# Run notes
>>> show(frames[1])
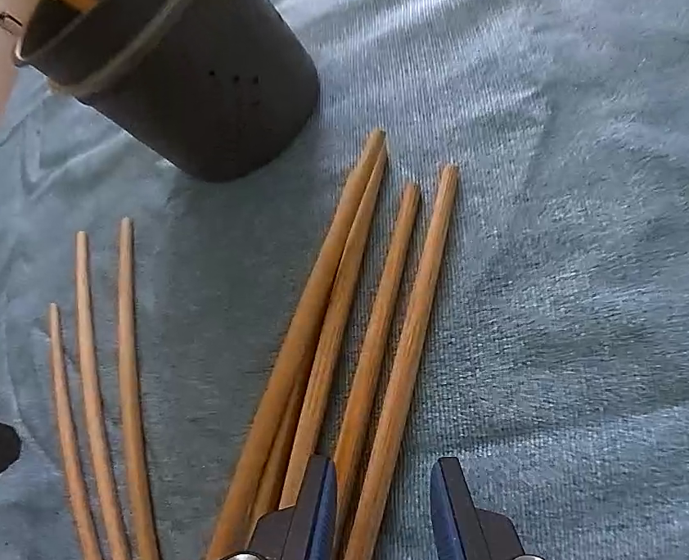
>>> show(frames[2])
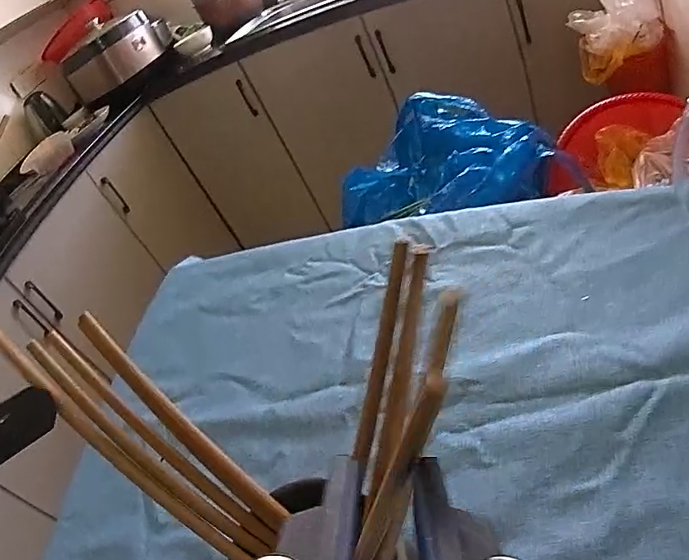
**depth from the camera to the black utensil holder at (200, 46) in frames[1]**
It's about 14.4 centimetres away.

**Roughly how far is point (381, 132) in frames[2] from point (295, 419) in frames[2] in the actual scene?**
roughly 116.9 centimetres

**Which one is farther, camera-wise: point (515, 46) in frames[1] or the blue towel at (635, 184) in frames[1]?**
Point (515, 46) in frames[1].

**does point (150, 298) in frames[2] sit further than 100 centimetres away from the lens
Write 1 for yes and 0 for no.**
1

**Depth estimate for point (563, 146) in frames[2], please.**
That's 72.4 centimetres.

